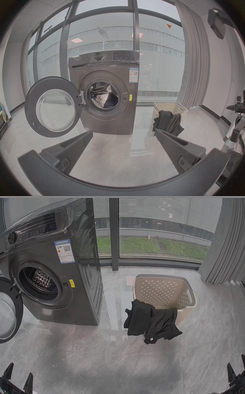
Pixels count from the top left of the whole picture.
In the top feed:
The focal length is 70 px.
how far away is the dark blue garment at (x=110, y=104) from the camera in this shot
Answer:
Its depth is about 70.3 cm.
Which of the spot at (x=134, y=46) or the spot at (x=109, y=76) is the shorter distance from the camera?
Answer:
The spot at (x=109, y=76), by the look of it.
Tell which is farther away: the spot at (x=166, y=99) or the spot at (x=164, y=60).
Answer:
The spot at (x=166, y=99).
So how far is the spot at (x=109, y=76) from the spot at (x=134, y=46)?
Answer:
Around 89.2 cm, point to point.
